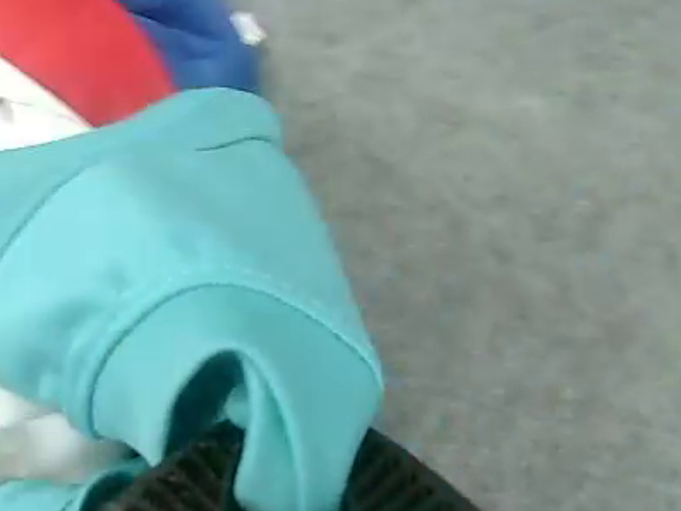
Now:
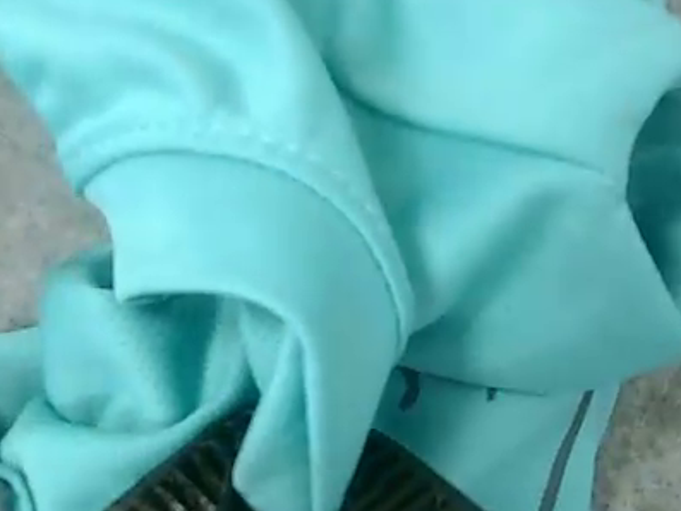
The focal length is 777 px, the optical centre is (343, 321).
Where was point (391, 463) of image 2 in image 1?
moved
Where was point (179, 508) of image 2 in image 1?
on the gripper
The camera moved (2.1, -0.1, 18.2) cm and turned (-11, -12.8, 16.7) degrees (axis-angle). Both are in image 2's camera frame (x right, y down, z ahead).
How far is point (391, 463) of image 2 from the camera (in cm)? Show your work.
In image 1: it moved, so can't triangulate
Estimated depth ≈ 11.5 cm
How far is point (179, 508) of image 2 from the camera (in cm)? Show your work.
In image 1: it moves with the camera, so can't triangulate
Estimated depth ≈ 10.2 cm
